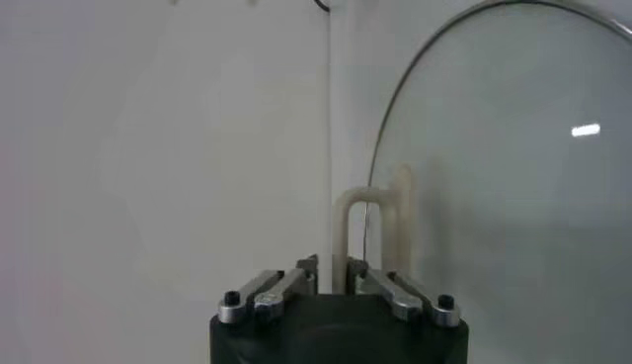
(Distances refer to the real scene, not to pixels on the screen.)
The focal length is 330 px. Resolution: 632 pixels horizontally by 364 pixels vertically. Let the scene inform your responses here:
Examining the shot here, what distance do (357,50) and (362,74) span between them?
0.04 meters

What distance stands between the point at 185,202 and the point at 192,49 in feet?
0.85

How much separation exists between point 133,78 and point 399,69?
0.47 metres

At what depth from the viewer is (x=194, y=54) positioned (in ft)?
1.81

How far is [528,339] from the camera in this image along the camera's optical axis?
0.490ft

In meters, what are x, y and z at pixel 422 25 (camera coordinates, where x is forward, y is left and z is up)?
(0.241, -0.078, 0.118)

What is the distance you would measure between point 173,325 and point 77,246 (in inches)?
8.01

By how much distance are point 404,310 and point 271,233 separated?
422 millimetres

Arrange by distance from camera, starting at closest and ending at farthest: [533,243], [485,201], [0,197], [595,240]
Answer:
[595,240] → [533,243] → [485,201] → [0,197]

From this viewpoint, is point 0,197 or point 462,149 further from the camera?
point 0,197

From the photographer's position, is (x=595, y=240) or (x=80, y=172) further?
(x=80, y=172)

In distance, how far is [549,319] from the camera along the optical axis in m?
0.14

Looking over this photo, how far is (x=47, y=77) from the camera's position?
528 millimetres

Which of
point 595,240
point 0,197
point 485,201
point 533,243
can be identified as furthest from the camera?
point 0,197

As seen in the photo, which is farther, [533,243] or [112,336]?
[112,336]

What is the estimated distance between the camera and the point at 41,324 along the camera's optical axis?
52.0 centimetres

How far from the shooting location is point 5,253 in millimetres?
516

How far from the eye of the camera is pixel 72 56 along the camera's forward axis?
53.2 cm

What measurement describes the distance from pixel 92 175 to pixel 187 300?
25.9 centimetres

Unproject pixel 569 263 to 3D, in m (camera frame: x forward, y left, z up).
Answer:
(0.129, -0.101, -0.032)

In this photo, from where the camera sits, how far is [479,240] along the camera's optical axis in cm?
18.2

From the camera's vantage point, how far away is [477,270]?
184 mm

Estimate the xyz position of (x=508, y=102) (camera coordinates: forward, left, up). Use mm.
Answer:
(160, -94, 40)
